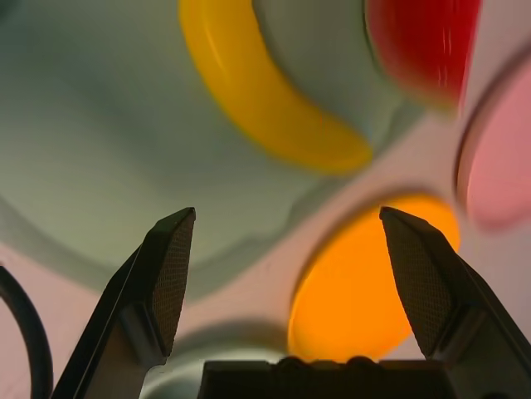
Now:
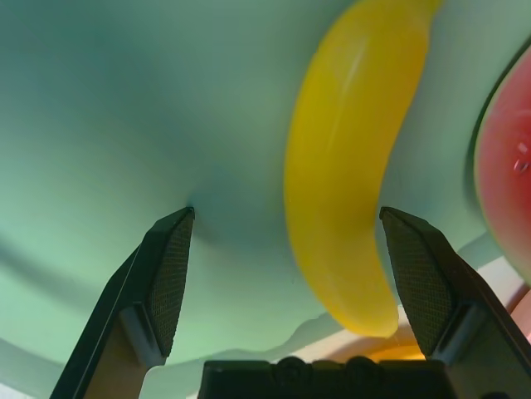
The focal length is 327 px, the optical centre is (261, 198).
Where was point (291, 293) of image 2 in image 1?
[281, 190]
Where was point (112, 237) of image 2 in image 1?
[143, 178]
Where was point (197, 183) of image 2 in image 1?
[188, 122]
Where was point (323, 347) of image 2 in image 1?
[321, 229]
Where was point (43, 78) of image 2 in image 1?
[68, 77]
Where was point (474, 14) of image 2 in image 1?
out of view
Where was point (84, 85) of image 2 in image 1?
[94, 74]
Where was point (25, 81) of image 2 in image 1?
[57, 82]
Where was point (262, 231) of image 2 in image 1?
[244, 146]
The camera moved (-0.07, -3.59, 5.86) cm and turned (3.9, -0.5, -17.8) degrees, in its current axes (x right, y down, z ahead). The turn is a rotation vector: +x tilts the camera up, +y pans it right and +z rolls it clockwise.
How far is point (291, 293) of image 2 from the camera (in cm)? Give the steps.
In image 1: (281, 190)
Lens distortion: small
Without the rotation = (281, 190) rotated by (-3.9, 0.5, 17.8) degrees = (282, 219)
Parallax in y = 219 - 293 = -74 px
Pixels from centre = 219 - 198 = 21 px
Depth = (focal length * move down - pixels from centre * move ahead) / parallax = (327 * (-3.59) - 21 * 5.86) / (-74) = (-1173.93 - 123.06) / (-74) = -1296.99 / (-74) = 17.5 cm
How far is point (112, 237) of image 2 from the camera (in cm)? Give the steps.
In image 1: (143, 178)
Lens distortion: small
Without the rotation = (143, 178) rotated by (-3.9, 0.5, 17.8) degrees = (155, 166)
Parallax in y = 166 - 237 = -71 px
Pixels from centre = 166 - 198 = -32 px
Depth = (focal length * move down - pixels from centre * move ahead) / parallax = (327 * (-3.59) - (-32) * 5.86) / (-71) = (-1173.93 - (-187.52)) / (-71) = -986.41 / (-71) = 13.9 cm
